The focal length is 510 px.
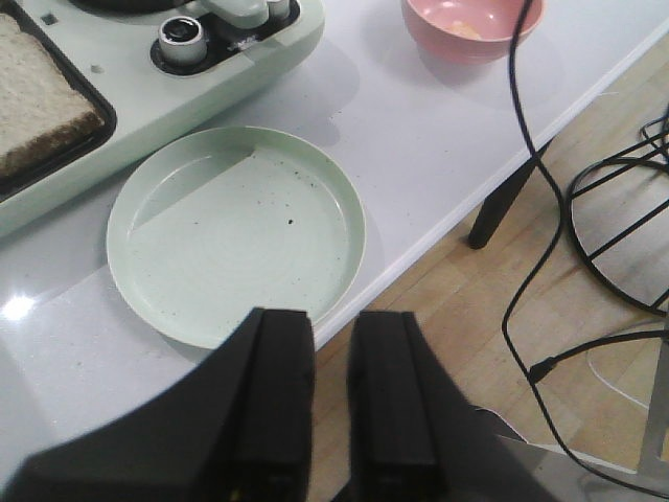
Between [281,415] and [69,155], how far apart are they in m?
0.325

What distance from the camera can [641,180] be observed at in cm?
140.0

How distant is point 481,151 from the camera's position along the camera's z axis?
0.456 m

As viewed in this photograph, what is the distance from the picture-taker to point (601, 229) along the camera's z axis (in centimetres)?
131.1

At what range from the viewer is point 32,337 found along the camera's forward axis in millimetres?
344

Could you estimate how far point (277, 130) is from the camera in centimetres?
44.5

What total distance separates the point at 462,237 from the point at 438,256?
85mm

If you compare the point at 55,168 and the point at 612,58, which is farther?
the point at 612,58

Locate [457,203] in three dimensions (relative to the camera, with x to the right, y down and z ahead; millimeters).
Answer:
(101, -20, 425)

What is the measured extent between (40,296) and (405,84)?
1.155 ft

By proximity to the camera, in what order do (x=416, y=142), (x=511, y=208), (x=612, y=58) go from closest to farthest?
1. (x=416, y=142)
2. (x=612, y=58)
3. (x=511, y=208)

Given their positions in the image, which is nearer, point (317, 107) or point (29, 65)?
point (29, 65)

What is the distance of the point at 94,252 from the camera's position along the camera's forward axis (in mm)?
377

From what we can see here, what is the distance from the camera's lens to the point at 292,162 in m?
0.423

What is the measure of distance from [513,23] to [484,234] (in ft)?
2.360

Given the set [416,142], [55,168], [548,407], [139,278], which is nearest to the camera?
[55,168]

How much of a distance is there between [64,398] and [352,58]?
37.3cm

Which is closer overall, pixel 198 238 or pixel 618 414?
pixel 198 238

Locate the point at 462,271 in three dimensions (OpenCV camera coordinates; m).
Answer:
(0.302, 0.104, 1.219)

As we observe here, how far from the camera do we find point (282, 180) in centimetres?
41.5

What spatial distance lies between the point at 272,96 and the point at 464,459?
426 millimetres

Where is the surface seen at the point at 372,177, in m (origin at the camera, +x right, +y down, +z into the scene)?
(0.031, -0.042, 0.430)

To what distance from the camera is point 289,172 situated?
16.53 inches
